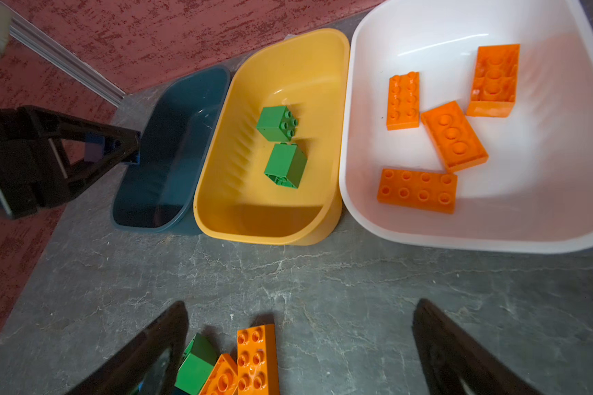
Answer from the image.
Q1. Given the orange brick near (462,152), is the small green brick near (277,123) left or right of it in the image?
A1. Left.

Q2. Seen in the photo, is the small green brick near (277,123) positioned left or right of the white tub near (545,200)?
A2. Left.

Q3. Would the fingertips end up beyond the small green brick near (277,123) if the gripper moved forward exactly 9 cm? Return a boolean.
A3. False

